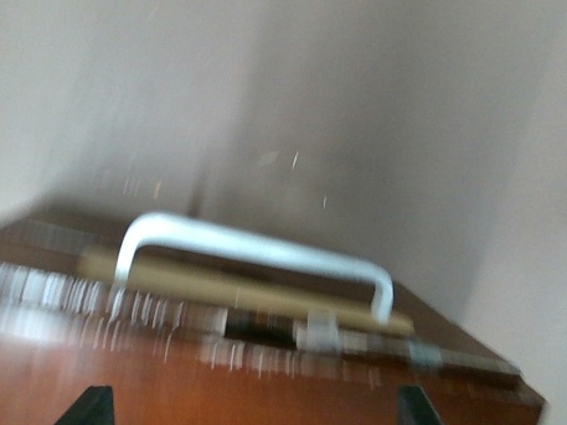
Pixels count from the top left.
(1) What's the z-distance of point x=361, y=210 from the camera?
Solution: About 45.4 centimeters.
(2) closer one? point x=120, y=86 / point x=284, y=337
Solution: Point x=284, y=337, I think.
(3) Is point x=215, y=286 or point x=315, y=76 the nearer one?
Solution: point x=215, y=286
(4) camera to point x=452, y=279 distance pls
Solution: The depth is 48.4 centimeters.
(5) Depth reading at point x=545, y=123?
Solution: Somewhere near 47.4 centimeters.
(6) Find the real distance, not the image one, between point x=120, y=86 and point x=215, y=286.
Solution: I'd say 21.3 centimeters.
